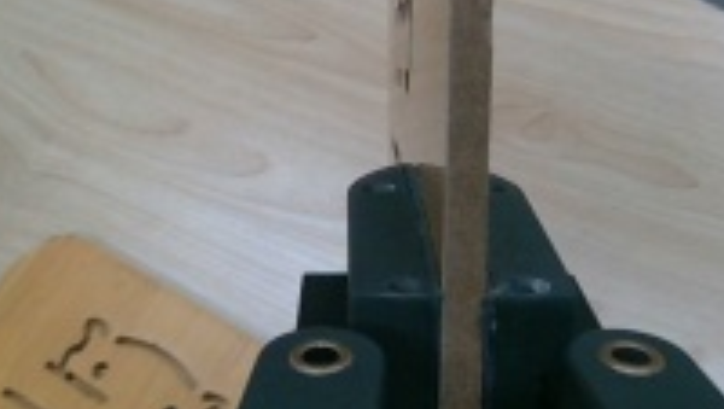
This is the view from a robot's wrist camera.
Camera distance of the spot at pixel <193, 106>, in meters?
Estimated at 0.33 meters.
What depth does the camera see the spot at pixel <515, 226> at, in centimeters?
Depth: 10 centimeters.
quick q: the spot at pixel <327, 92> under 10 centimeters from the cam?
Nope
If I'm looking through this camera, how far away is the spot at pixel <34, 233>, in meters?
0.31 meters, roughly.
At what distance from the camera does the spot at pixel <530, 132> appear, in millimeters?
Roughly 294 millimeters.
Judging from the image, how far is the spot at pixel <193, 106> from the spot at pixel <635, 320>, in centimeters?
Best guess: 19 centimeters.
